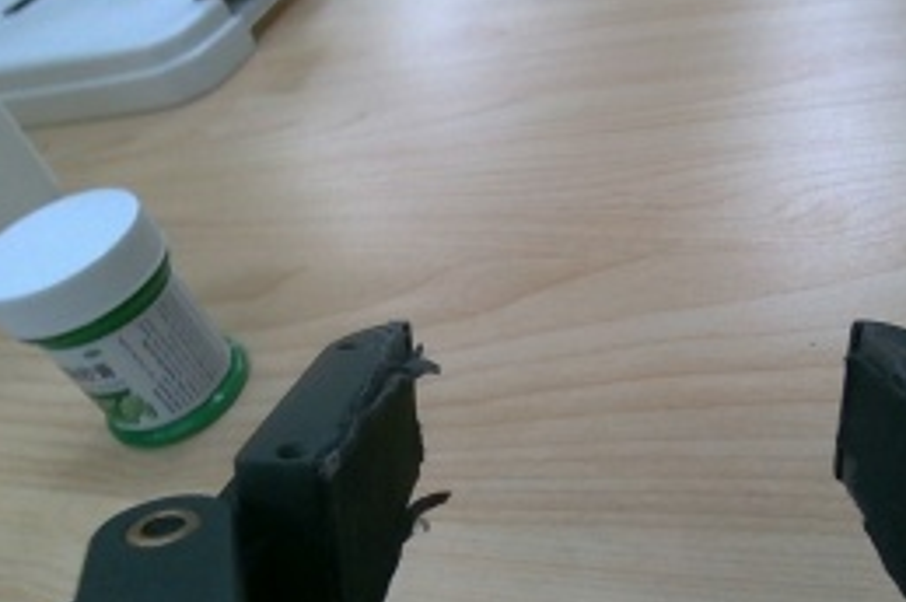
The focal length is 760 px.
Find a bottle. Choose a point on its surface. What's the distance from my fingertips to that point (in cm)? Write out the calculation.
Where the fingertips would meet: pixel (628, 394), depth ≈ 11.2 cm
Bottle: pixel (71, 281), depth ≈ 16.4 cm
Ahead = object depth − fingertip depth = 16.4 − 11.2 = 5.2 cm
Right of the fingertips ≈ -11.6 cm
Down from the fingertips ≈ -2.0 cm
Distance = √(ahead² + right² + down²) = √(5.2² + (-11.6)² + (-2.0)²) = 12.9 cm
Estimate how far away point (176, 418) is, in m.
0.197
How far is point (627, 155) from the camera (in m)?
0.251
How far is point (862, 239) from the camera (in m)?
0.200
